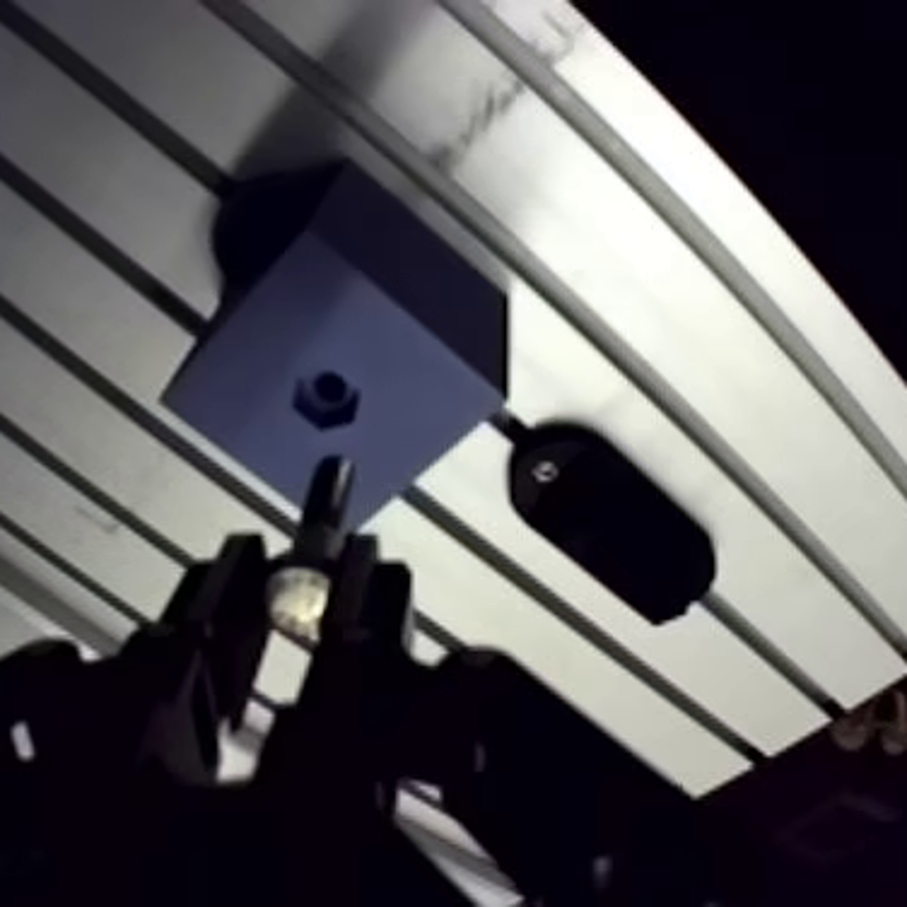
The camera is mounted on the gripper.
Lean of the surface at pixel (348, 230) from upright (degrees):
0 degrees
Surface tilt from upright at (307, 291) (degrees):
89 degrees
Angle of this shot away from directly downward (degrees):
34 degrees
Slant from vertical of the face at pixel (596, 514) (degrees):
63 degrees
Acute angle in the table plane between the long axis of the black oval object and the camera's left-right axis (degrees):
41 degrees
